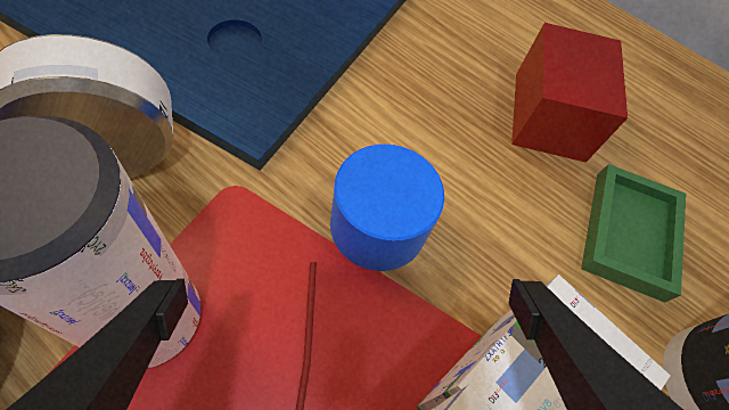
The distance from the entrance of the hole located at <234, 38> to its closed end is 0.5 cm.
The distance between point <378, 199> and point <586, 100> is 14.8 cm.
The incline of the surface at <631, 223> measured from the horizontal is 0°.
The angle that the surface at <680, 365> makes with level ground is 89°.
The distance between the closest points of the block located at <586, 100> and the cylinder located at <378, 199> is 8.7 cm.
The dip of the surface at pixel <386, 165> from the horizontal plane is 0°.
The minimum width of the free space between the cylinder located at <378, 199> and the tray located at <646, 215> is 9.6 cm.
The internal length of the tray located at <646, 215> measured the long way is 6.2 cm.
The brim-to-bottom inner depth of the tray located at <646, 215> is 0.8 cm.
